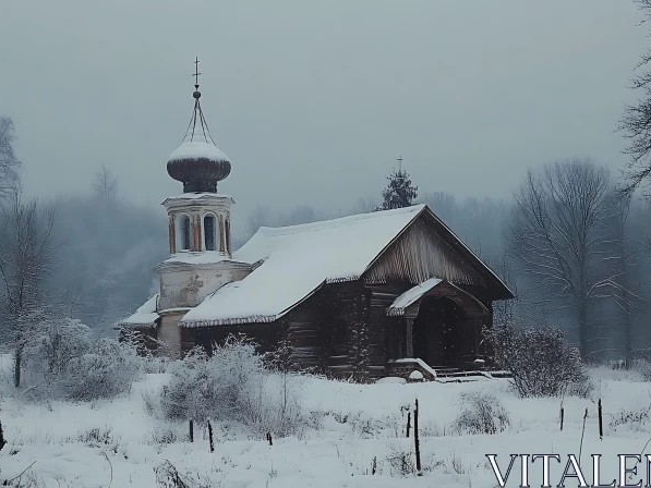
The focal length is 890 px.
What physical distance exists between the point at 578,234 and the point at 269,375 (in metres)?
28.4

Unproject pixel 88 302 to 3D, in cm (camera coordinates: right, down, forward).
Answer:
(-1821, 449, 6923)

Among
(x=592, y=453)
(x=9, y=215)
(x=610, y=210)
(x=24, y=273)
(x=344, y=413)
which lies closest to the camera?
(x=592, y=453)

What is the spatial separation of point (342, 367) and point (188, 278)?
9.18 m

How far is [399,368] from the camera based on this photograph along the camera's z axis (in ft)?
91.6

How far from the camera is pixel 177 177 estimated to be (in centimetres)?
3628

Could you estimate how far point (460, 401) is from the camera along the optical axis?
2221 centimetres

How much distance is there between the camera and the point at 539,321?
54855 millimetres

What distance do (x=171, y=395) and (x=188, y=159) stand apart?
1593 cm

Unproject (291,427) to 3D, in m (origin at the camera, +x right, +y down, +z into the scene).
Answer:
(-0.67, 3.65, 17.81)

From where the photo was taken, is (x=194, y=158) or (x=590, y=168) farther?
(x=590, y=168)

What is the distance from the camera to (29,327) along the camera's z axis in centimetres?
2378

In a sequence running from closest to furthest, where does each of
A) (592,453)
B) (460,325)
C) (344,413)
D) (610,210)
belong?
(592,453) → (344,413) → (460,325) → (610,210)

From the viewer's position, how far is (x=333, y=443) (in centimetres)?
1356

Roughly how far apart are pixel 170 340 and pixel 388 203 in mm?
24962

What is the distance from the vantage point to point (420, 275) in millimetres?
29618

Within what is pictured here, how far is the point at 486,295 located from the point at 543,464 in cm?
2248

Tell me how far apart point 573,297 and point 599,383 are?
24565 mm

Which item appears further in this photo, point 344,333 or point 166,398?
point 344,333

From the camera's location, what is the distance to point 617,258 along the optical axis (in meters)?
49.7

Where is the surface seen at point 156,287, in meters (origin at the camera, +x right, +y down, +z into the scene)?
(-14.13, 3.60, 75.09)

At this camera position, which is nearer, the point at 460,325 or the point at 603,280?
the point at 460,325

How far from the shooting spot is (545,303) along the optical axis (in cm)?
5444
